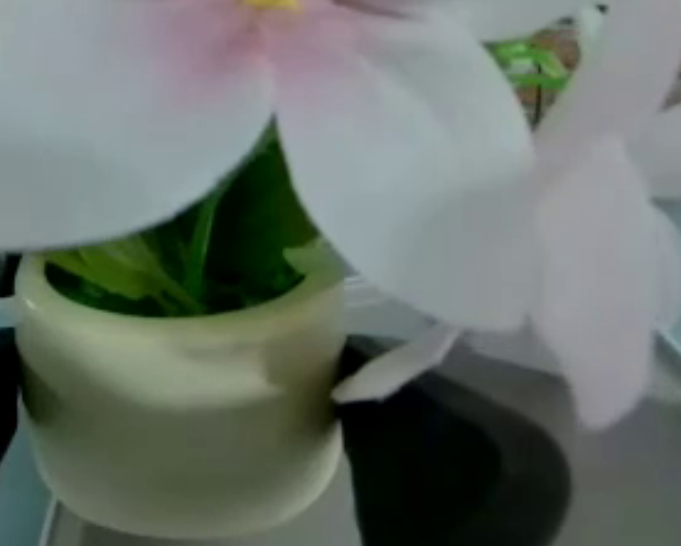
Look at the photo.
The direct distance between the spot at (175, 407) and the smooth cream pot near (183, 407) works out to 2mm.
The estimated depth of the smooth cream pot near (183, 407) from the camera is 86mm.
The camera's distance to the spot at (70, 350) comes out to 75mm.
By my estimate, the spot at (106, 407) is 81mm from the camera.
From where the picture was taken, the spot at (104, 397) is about 80mm away.
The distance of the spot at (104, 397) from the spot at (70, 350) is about 14mm.
